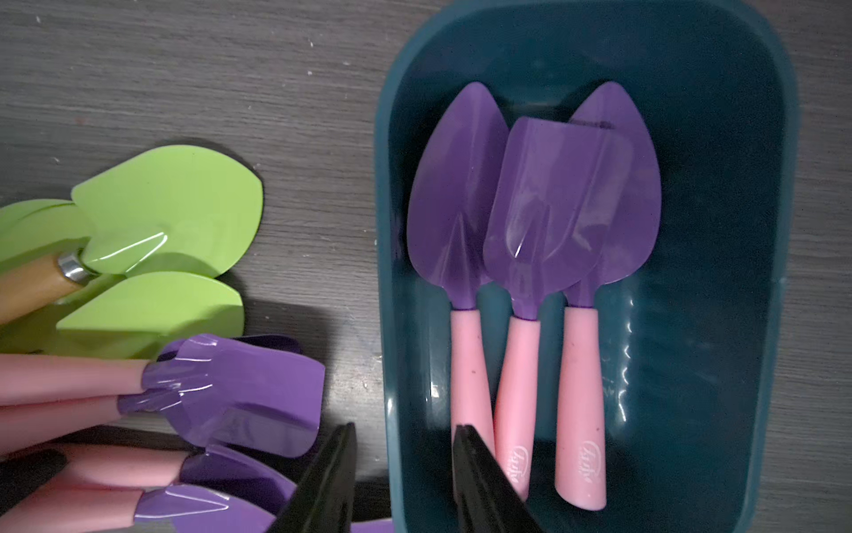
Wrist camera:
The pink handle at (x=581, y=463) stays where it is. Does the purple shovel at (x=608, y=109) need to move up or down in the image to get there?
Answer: down
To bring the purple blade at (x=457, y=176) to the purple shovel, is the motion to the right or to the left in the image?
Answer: right
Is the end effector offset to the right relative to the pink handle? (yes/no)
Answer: no
